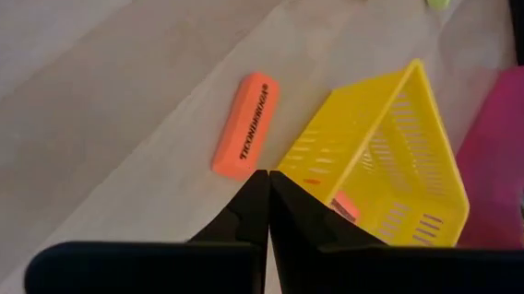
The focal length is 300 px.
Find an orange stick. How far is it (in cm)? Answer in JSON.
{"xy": [246, 125], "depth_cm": 16.1}
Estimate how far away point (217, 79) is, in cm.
15.9
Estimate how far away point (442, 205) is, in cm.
24.1
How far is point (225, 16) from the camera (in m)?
0.159
